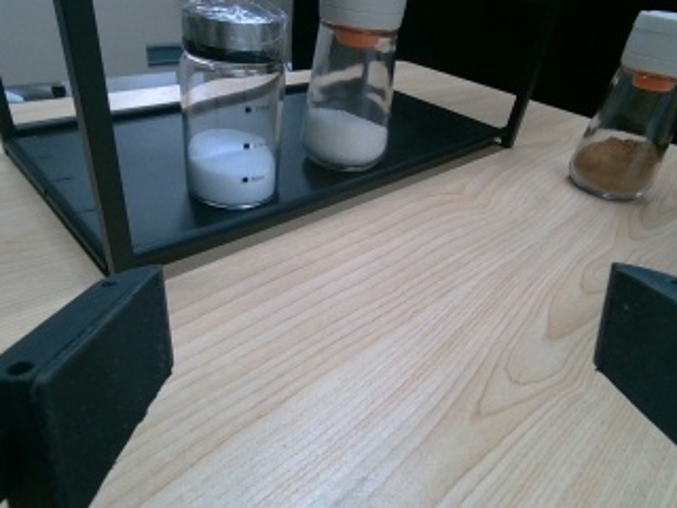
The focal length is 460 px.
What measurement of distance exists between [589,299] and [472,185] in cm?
17.9

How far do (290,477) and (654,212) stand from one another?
44.7cm

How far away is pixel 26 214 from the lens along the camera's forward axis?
328 mm

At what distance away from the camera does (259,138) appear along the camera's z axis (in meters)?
0.320

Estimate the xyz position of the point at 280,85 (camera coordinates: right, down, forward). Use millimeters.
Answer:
(-40, -116, 317)

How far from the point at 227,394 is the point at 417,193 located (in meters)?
0.276

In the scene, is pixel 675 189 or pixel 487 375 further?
pixel 675 189

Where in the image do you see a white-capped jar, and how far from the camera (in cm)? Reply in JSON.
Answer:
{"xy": [356, 85], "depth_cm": 37.4}

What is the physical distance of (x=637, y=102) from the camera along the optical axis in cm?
40.8

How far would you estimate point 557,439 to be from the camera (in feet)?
0.723

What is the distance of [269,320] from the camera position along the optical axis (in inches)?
10.49

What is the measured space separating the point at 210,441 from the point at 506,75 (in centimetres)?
106.6

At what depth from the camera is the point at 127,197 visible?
34.0 cm

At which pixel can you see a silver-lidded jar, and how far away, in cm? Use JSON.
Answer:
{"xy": [231, 104], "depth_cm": 29.9}

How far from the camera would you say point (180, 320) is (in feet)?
0.846

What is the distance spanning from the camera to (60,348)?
0.204 feet

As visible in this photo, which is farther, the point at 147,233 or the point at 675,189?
the point at 675,189

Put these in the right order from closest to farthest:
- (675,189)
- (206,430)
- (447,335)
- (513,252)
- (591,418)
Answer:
(206,430) → (591,418) → (447,335) → (513,252) → (675,189)

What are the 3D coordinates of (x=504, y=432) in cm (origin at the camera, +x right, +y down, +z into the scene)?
(7.9, 8.6, 22.0)
